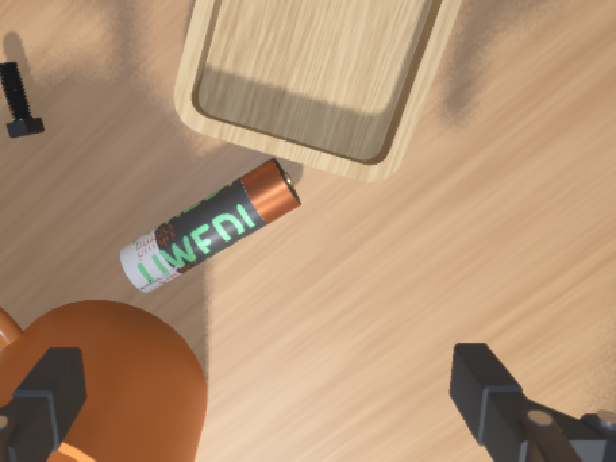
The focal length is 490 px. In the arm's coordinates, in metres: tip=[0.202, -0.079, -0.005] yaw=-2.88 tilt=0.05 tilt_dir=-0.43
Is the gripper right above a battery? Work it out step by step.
Battery: at (210, 226)
Spot straight below the gripper: (274, 285)
Error right in the image ≈ -0.023 m
Error up in the image ≈ 0.031 m
Image right, in the arm's axes = (cos(yaw), sin(yaw)) = (cos(-2.88), sin(-2.88)) = (-0.966, -0.259)
Image up, in the arm's axes = (-sin(yaw), cos(yaw)) = (0.259, -0.966)
Move = error right × image right + error up × image up = -0.023 × (-0.966, -0.259) + 0.031 × (0.259, -0.966) = (0.030, -0.024) m
Goal = tip + move = (0.202, -0.079) + (0.030, -0.024) = (0.232, -0.103) m
Length of the move = √(0.030² + (-0.024)²) = 0.038 m
Lined up (within 0.02 m)? 0.038 ≥ 0.02, so no
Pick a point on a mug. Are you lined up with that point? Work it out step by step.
Mug: at (120, 369)
Spot straight below the gripper: (274, 285)
Error right in the image ≈ -0.053 m
Error up in the image ≈ -0.015 m
Image right, in the arm's axes = (cos(yaw), sin(yaw)) = (cos(-2.88), sin(-2.88)) = (-0.966, -0.259)
Image up, in the arm's axes = (-sin(yaw), cos(yaw)) = (0.259, -0.966)
Move = error right × image right + error up × image up = -0.053 × (-0.966, -0.259) + (-0.015) × (0.259, -0.966) = (0.047, 0.028) m
Goal = tip + move = (0.202, -0.079) + (0.047, 0.028) = (0.249, -0.051) m
Length of the move = √(0.047² + 0.028²) = 0.055 m
Lined up (within 0.02 m)? 0.055 ≥ 0.02, so no
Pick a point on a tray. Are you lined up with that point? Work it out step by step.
Tray: at (320, 47)
Spot straight below the gripper: (274, 285)
Error right in the image ≈ 0.017 m
Error up in the image ≈ 0.095 m
Image right, in the arm's axes = (cos(yaw), sin(yaw)) = (cos(-2.88), sin(-2.88)) = (-0.966, -0.259)
Image up, in the arm's axes = (-sin(yaw), cos(yaw)) = (0.259, -0.966)
Move = error right × image right + error up × image up = 0.017 × (-0.966, -0.259) + 0.095 × (0.259, -0.966) = (0.008, -0.096) m
Goal = tip + move = (0.202, -0.079) + (0.008, -0.096) = (0.210, -0.175) m
Length of the move = √(0.008² + (-0.096)²) = 0.096 m
Lined up (within 0.02 m)? 0.096 ≥ 0.02, so no
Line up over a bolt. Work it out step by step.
Bolt: at (18, 103)
Spot straight below the gripper: (274, 285)
Error right in the image ≈ -0.096 m
Error up in the image ≈ 0.074 m
Image right, in the arm's axes = (cos(yaw), sin(yaw)) = (cos(-2.88), sin(-2.88)) = (-0.966, -0.259)
Image up, in the arm's axes = (-sin(yaw), cos(yaw)) = (0.259, -0.966)
Move = error right × image right + error up × image up = -0.096 × (-0.966, -0.259) + 0.074 × (0.259, -0.966) = (0.112, -0.047) m
Goal = tip + move = (0.202, -0.079) + (0.112, -0.047) = (0.314, -0.126) m
Length of the move = √(0.112² + (-0.047)²) = 0.121 m
Lined up to begin with (within 0.02 m)? 0.121 ≥ 0.02, so no
